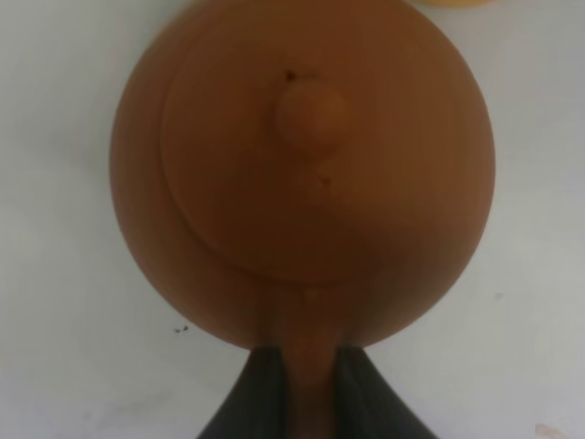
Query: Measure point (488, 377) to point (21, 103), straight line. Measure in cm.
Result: It's about 19.1 cm.
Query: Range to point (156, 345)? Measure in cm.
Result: Somewhere near 22.3 cm.
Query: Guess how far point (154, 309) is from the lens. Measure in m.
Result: I'd say 0.220 m.
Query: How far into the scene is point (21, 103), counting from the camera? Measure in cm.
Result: Somewhere near 19.9 cm.
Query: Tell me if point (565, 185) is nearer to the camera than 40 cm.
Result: Yes.
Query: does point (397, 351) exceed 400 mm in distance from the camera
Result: No.
